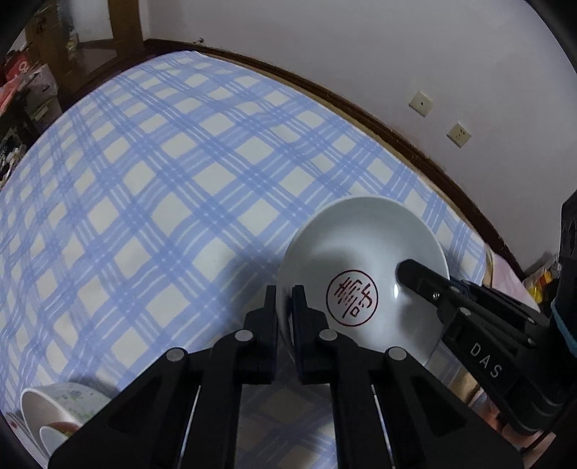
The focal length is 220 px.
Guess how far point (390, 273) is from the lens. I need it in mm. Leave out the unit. 153
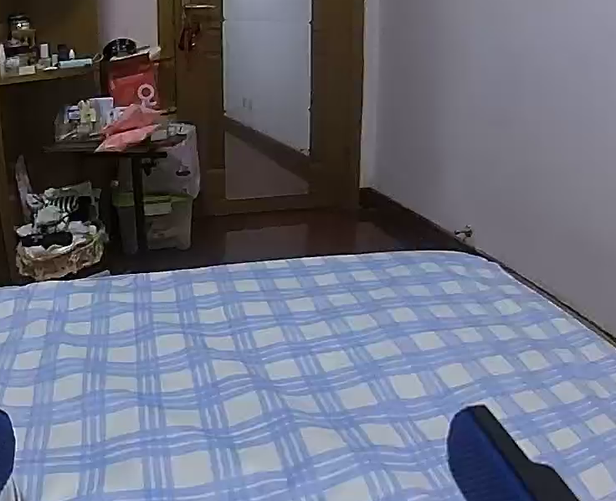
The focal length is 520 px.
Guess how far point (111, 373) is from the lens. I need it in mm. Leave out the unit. 452
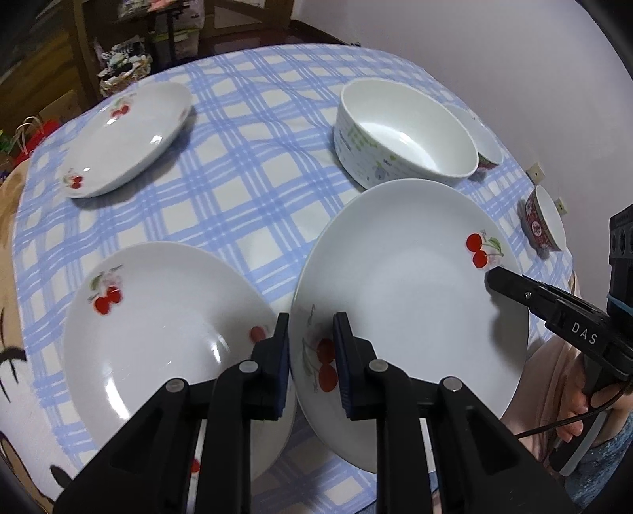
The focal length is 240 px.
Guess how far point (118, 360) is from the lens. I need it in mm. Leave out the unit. 132
